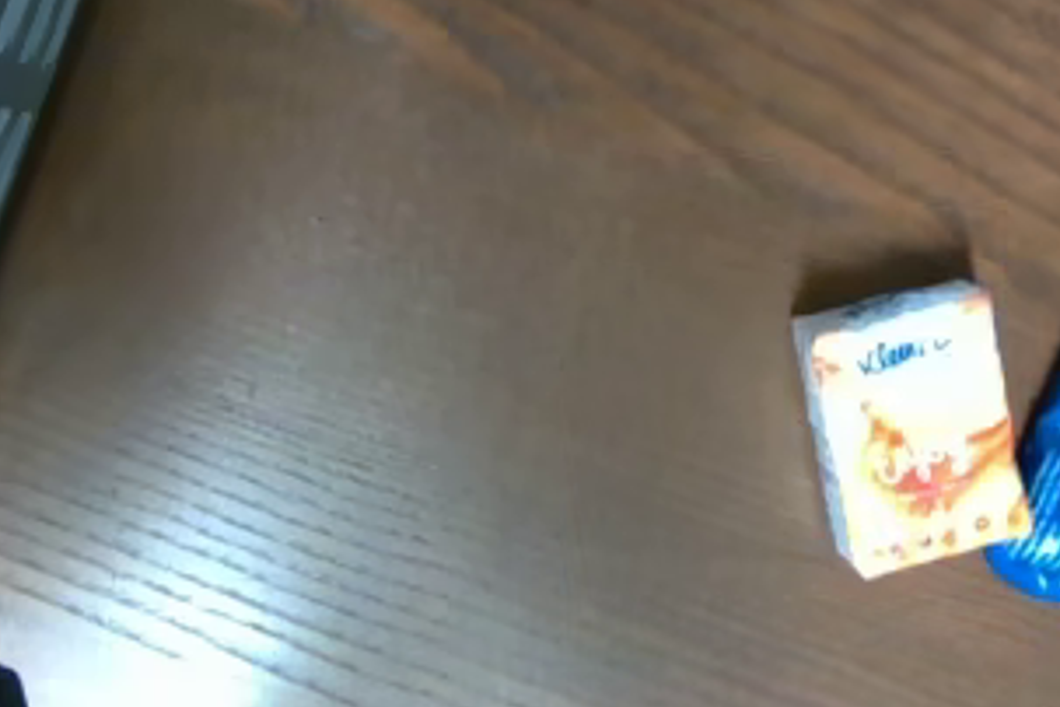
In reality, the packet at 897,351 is 5 centimetres wide.
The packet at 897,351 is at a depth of 31 centimetres.
